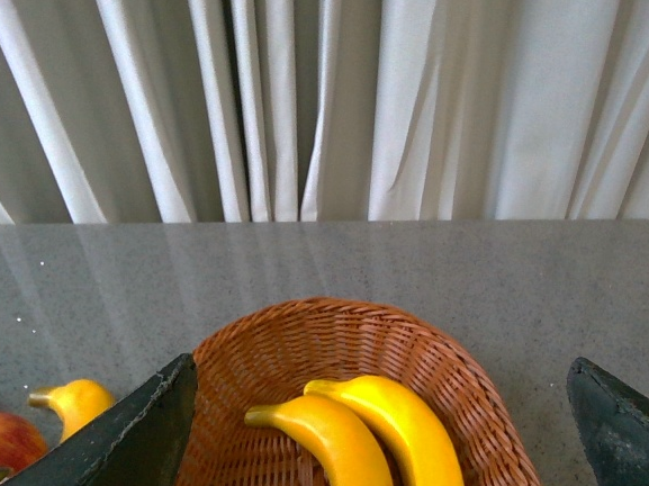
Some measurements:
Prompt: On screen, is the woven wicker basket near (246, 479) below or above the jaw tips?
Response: below

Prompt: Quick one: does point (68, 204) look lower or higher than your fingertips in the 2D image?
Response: higher

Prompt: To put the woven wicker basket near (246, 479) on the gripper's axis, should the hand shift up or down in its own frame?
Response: down

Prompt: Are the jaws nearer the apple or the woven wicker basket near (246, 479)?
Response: woven wicker basket

